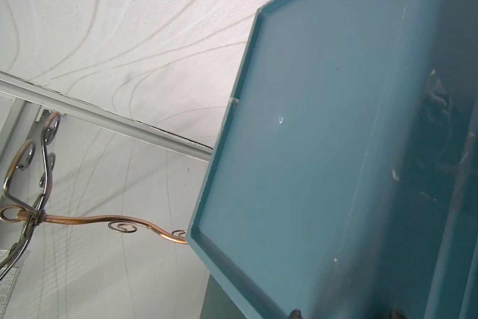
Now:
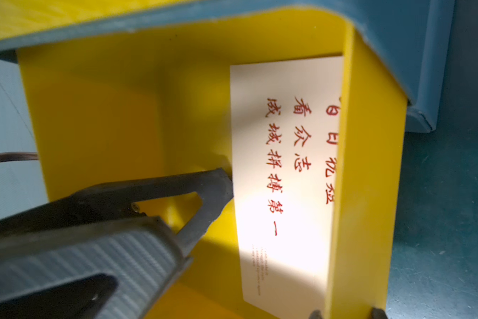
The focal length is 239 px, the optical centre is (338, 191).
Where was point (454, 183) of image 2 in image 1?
out of view
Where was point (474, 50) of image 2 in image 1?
out of view
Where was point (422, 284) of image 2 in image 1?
out of view
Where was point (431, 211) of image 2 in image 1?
out of view
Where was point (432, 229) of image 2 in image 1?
out of view
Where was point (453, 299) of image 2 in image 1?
out of view
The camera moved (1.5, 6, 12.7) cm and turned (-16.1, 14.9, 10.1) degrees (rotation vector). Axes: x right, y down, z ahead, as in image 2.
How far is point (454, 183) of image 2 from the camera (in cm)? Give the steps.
In image 1: out of view, so can't triangulate
Estimated depth: about 17.0 cm
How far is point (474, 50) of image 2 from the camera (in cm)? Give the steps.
In image 1: out of view, so can't triangulate
Estimated depth: about 15.9 cm
